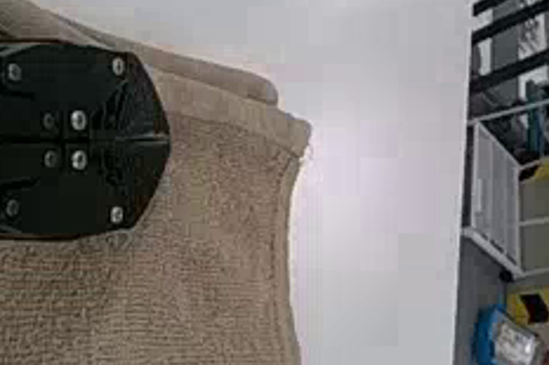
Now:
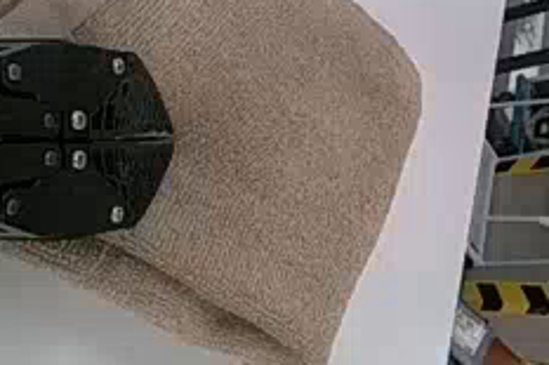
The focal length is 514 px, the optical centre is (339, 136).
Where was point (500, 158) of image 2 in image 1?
[523, 166]
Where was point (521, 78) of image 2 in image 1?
[530, 84]
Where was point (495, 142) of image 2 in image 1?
[516, 151]
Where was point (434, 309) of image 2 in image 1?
[434, 254]
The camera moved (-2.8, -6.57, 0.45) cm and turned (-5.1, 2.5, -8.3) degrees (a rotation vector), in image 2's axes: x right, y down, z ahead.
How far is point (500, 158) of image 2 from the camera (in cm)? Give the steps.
Match in image 1: (523, 166)
Lens distortion: small
With the camera's turn undone = (523, 166) rotated by (5.1, -2.5, 8.3) degrees = (495, 144)
Disparity in y = 144 - 158 = -14 px
Pixels from centre = 144 - 136 = 8 px
Depth = (focal length * move down - pixels from centre * move ahead) / disparity = (514 * (-6.57) - 8 * 0.45) / (-14) = (-3376.98 - 3.6) / (-14) = -3380.58 / (-14) = 241.5 cm
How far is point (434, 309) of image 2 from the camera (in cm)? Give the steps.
Match in image 1: (434, 254)
Lens distortion: small
With the camera's turn undone = (434, 254) rotated by (5.1, -2.5, 8.3) degrees = (395, 217)
Disparity in y = 217 - 309 = -92 px
Pixels from centre = 217 - 136 = 81 px
Depth = (focal length * move down - pixels from centre * move ahead) / disparity = (514 * (-6.57) - 81 * 0.45) / (-92) = (-3376.98 - 36.45) / (-92) = -3413.43 / (-92) = 37.1 cm
